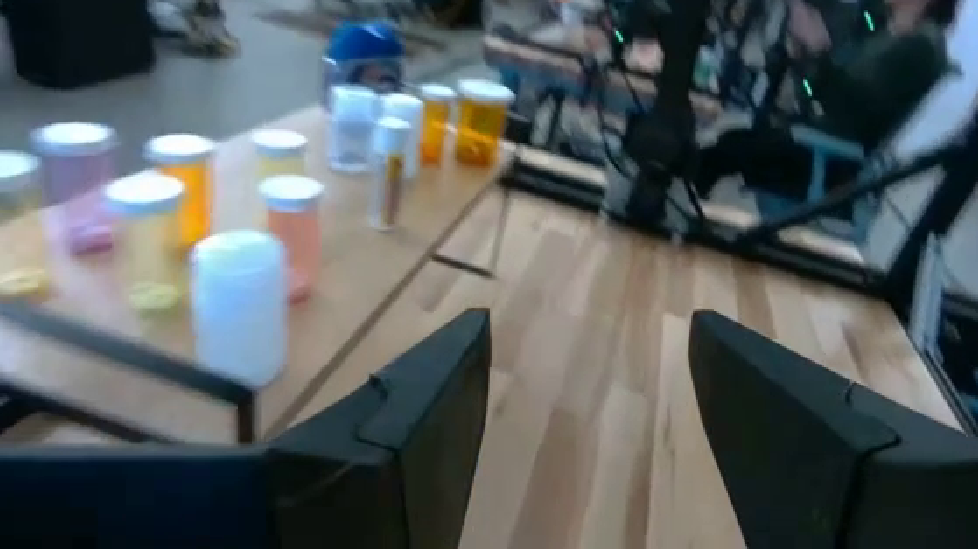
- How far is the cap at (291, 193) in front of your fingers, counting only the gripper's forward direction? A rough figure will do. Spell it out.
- One hundred fifty-five millimetres.
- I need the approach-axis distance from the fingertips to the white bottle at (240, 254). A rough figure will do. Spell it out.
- One hundred one millimetres.
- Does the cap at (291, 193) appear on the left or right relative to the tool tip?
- Left.
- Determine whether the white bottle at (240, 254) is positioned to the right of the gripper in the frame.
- Nope.
